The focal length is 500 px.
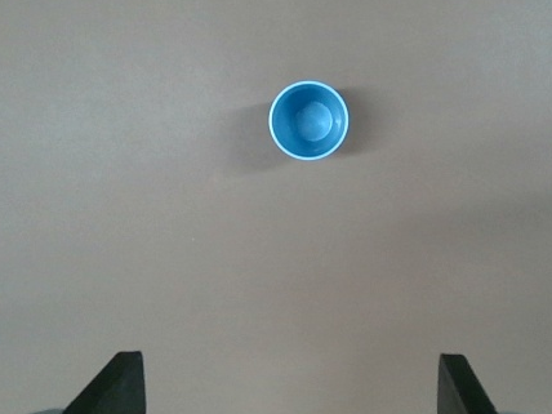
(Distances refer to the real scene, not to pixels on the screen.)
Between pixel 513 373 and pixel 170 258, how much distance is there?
45.7 cm

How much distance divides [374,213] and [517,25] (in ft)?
0.909

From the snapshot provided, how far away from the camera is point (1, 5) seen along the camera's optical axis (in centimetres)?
59.9

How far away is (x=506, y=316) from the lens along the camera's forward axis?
23.83 inches

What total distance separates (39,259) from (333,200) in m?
0.369

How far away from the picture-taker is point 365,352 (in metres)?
0.628

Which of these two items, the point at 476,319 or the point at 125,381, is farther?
the point at 476,319

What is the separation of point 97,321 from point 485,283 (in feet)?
1.598

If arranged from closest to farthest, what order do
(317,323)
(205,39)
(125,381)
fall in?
(125,381) < (205,39) < (317,323)

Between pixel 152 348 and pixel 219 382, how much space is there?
95 mm

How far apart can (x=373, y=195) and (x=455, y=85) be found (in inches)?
6.38

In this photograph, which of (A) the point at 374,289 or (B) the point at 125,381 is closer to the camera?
(B) the point at 125,381

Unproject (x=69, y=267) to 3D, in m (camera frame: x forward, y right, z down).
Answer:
(0.642, -0.254, 0.074)

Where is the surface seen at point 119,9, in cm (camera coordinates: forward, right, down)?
(58.9, -18.0, -22.8)

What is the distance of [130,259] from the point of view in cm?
63.4

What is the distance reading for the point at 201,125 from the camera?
601 millimetres

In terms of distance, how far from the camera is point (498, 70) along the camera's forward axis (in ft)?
1.843

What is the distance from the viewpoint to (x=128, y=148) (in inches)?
24.14

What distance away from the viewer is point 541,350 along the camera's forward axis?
0.608 metres

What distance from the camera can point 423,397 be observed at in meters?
0.630

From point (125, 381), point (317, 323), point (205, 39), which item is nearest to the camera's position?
point (125, 381)

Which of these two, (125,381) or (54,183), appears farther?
(54,183)

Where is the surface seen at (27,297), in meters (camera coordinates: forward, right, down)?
(0.652, -0.307, 0.112)
